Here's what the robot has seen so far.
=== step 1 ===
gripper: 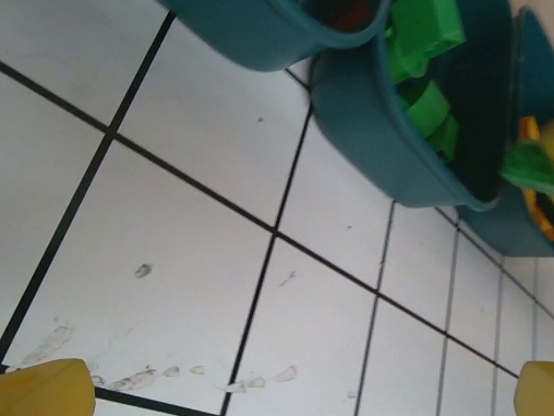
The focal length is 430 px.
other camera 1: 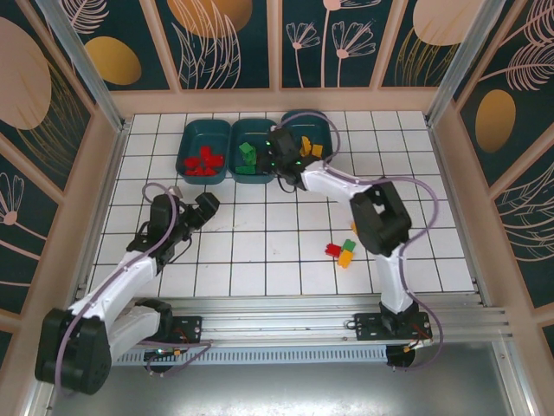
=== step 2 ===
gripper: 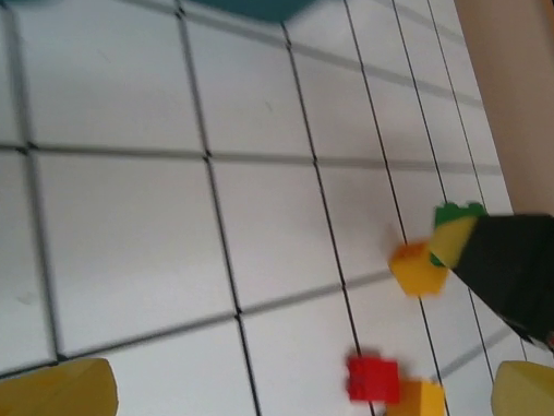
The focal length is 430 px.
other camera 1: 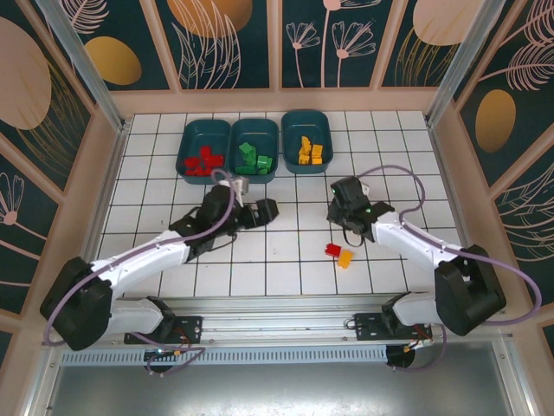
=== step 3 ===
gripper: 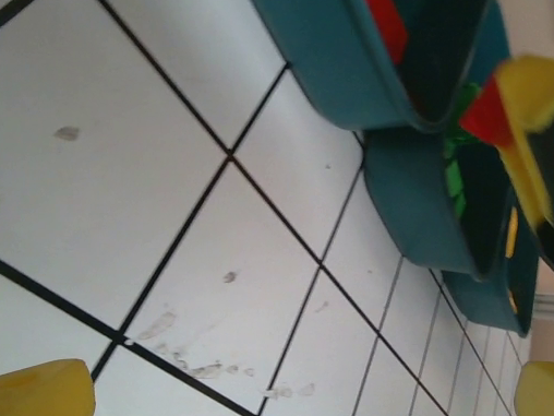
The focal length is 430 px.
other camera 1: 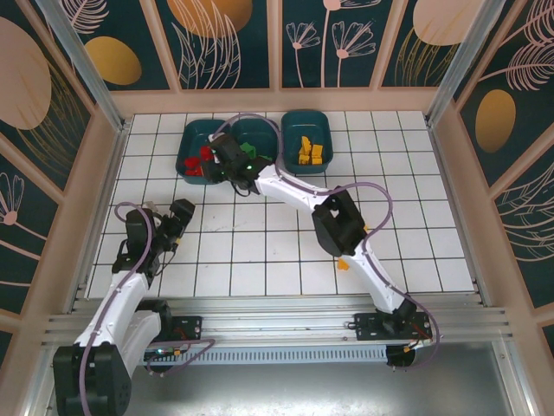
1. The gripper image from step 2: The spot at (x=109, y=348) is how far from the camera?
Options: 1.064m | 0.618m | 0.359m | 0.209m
0.209m
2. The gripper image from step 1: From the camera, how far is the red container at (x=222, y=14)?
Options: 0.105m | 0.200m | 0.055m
0.200m
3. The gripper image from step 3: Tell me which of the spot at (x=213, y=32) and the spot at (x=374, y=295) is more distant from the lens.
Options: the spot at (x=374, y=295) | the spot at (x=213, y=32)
the spot at (x=374, y=295)
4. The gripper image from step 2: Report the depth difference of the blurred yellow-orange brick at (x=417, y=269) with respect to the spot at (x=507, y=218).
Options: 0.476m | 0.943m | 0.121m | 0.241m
0.121m
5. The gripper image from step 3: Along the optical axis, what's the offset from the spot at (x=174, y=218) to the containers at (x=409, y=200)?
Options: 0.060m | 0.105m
0.105m
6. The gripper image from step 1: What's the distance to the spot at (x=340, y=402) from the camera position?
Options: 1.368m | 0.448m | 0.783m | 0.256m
0.256m
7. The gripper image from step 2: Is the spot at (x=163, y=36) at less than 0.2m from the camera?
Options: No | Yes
No
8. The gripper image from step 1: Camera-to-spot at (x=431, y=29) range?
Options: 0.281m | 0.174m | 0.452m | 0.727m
0.281m
